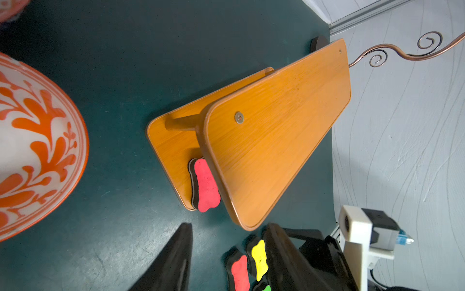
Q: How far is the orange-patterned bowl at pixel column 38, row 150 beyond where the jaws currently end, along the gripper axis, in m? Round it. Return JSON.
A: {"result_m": 0.06}
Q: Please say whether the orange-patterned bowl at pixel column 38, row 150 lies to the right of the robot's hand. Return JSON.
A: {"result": false}
